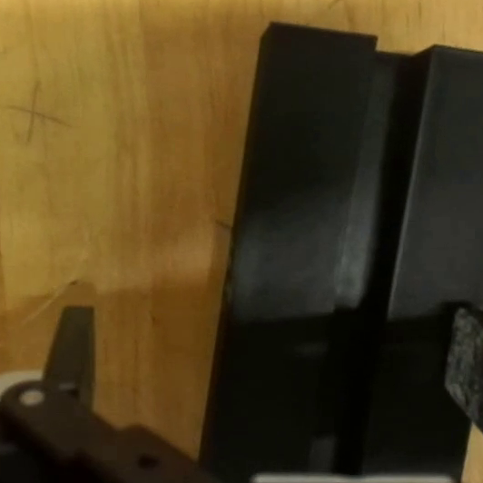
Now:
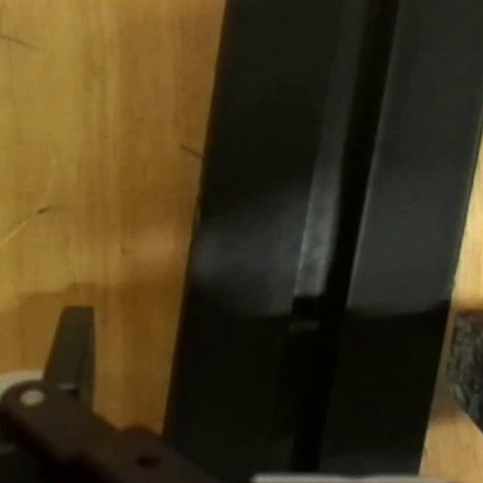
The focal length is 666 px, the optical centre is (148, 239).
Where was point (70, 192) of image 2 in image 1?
[102, 264]
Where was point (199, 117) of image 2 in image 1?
[228, 190]
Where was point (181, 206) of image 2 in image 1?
[211, 277]
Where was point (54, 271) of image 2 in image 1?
hidden
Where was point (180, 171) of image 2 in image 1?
[210, 242]
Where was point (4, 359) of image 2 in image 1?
hidden
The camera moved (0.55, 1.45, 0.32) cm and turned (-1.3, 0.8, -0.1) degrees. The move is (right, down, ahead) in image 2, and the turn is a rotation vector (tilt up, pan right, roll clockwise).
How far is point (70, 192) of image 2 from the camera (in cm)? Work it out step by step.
Match in image 1: (102, 264)
Lens distortion: small
Without the rotation = (102, 264) rotated by (1.3, -0.8, 0.1) degrees = (93, 249)
Disparity in y = 249 − 192 = 57 px
Pixels from centre = 249 − 239 = 10 px
Depth = (focal length × move down − pixels from centre × move ahead) ÷ disparity = (666 × 1.45 − 10 × 0.32) ÷ 57 = (965.7 − 3.2) ÷ 57 = 962.5 ÷ 57 = 16.9 cm
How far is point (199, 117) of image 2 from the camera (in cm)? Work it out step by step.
Match in image 1: (228, 190)
Lens distortion: small
Without the rotation = (228, 190) rotated by (1.3, -0.8, 0.1) degrees = (219, 175)
Disparity in y = 175 − 117 = 58 px
Pixels from centre = 175 − 239 = -64 px
Depth = (focal length × move down − pixels from centre × move ahead) ÷ disparity = (666 × 1.45 − (-64) × 0.32) ÷ 58 = (965.7 − (-20.48)) ÷ 58 = 986.18 ÷ 58 = 17.0 cm
